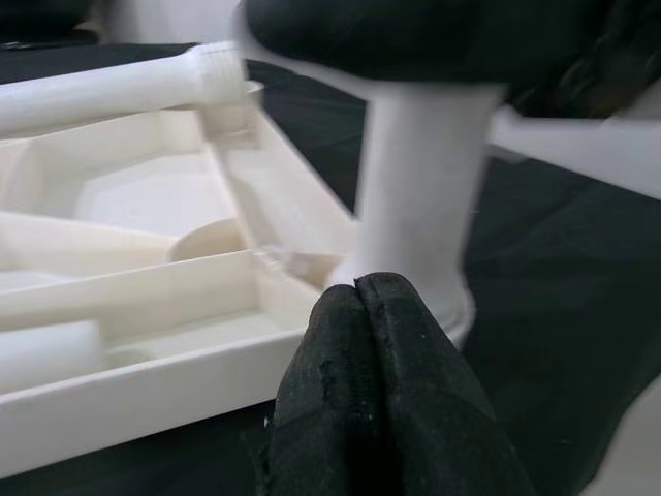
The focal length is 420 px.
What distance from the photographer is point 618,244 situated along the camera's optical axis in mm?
297

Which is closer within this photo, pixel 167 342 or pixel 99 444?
pixel 99 444

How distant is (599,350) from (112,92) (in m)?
0.385

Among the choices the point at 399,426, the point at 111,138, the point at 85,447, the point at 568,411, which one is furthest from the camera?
the point at 111,138

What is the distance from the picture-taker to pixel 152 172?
1.087ft

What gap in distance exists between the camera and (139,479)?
0.143 metres

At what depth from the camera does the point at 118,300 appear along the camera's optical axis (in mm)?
176

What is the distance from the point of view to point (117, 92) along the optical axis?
34.3cm

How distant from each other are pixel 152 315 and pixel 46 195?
17.5 centimetres

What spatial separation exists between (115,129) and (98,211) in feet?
0.295

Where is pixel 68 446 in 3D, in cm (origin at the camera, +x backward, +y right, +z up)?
(-13.4, -8.5, -6.2)

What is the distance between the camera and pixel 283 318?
19.1 cm

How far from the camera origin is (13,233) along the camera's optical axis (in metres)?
0.212

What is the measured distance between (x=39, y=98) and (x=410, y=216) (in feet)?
1.075

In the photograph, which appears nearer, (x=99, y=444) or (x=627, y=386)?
(x=99, y=444)

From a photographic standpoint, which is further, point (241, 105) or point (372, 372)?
point (241, 105)

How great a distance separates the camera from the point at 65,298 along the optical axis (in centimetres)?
16.4

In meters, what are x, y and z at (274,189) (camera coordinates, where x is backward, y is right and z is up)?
(-0.319, -0.047, 0.046)

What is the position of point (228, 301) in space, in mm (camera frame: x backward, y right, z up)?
(-200, -51, -24)

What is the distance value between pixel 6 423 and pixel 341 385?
0.382 ft

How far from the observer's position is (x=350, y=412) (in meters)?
0.060

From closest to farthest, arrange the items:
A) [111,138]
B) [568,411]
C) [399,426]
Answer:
[399,426] → [568,411] → [111,138]

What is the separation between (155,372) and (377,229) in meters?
0.085
